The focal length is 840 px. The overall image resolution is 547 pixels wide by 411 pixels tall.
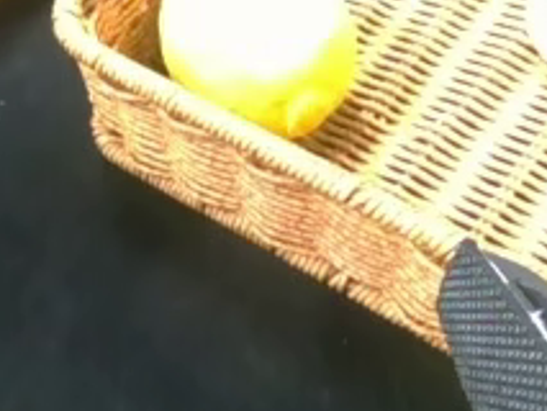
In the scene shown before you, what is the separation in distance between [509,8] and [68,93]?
0.593 feet

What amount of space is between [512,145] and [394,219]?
105 mm

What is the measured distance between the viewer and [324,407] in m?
0.285

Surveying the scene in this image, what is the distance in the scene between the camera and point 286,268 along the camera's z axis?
0.315 metres

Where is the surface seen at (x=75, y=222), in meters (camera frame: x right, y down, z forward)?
(-0.079, 0.006, 0.329)

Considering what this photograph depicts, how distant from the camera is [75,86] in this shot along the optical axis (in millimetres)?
365

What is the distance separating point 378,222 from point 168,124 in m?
0.080

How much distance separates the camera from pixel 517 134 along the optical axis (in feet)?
1.109

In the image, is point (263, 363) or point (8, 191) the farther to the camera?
point (8, 191)

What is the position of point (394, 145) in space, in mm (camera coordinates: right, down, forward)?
(43, -22, 336)

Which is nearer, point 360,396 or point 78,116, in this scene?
point 360,396

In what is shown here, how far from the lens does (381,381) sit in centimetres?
29.0

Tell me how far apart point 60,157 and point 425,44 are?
0.153 metres

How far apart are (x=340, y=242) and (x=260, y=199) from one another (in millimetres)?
30

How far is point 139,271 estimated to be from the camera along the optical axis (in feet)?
1.036

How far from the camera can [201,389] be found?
290 millimetres

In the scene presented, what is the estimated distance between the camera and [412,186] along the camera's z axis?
1.070ft

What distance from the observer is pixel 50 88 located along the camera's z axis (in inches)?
14.36

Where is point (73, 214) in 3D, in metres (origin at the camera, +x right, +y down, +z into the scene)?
(-0.080, 0.003, 0.330)

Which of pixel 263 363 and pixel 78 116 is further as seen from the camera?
pixel 78 116

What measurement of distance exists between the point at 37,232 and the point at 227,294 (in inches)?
3.22
